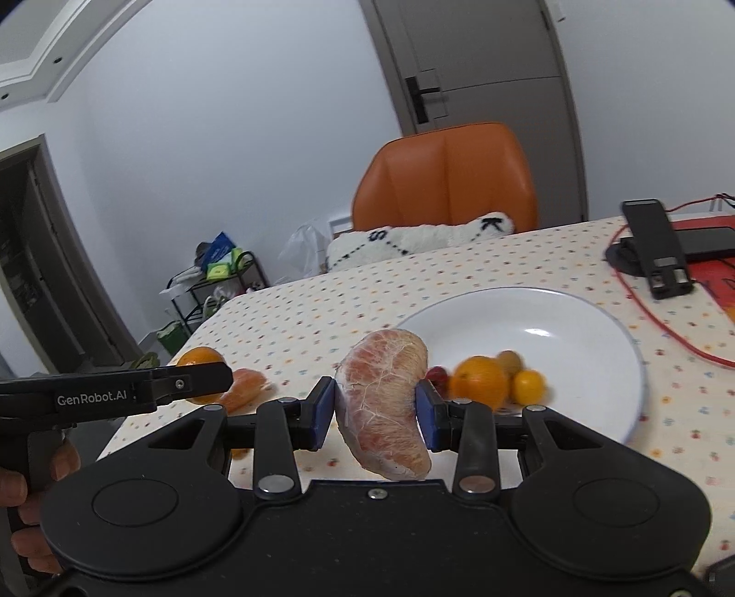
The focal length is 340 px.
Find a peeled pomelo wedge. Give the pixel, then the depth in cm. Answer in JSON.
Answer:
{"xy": [384, 400], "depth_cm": 13.0}

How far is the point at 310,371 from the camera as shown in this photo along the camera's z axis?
34.9cm

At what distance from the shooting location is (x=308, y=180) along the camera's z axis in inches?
67.18

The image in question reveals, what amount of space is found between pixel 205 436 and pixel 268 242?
1981 mm

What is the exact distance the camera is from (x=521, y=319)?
0.283 meters

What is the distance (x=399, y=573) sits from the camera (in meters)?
0.037

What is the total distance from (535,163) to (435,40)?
78.4 centimetres

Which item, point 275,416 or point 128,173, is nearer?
point 275,416

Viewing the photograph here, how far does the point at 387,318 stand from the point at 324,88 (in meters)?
1.530

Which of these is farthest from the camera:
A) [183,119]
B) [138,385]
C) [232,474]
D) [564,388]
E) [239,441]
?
[183,119]

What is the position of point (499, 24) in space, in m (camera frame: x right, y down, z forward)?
(0.574, -1.324, 1.144)

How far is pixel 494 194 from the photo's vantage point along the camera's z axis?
69.9 centimetres

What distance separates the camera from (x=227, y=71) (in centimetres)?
140.7

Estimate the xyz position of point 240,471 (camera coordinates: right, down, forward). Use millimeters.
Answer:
(-117, 142, 250)

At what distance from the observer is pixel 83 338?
230.0 centimetres

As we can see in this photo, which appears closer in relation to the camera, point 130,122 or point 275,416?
point 275,416

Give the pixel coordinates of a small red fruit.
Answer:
[437,374]

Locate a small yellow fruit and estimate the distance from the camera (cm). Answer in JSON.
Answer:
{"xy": [528, 386], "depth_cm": 21.3}

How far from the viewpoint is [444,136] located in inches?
30.82

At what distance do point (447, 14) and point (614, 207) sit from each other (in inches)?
46.44
